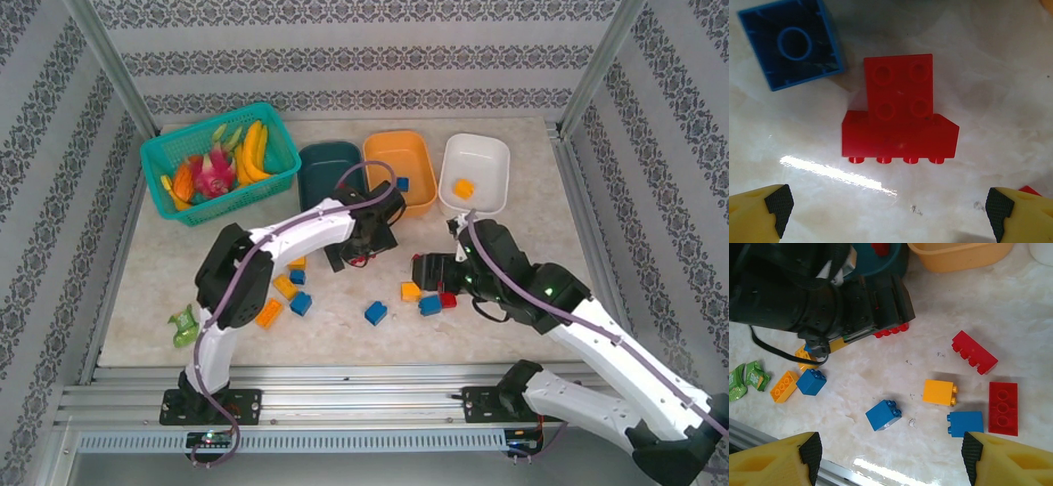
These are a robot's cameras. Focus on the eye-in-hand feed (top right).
(1) Let me check the distance from the surface at <781, 188> to the surface at <1001, 218>. Report lengths in inches.
Solution: 3.7
(2) What distance is the upturned blue lego seen at <792, 45> from the camera at? Report lengths in inches.
Solution: 3.4
(3) How far does the surface at <873, 176> sit from the upturned blue lego seen at <792, 45>? Report lengths in inches.
Solution: 3.9
(4) Has the surface at <781, 188> got more than 5 inches of space between it and the camera?
Solution: Nope.
(5) How far away does the surface at <989, 144> sit from the point where this was shot? Report lengths in inches.
Solution: 5.9
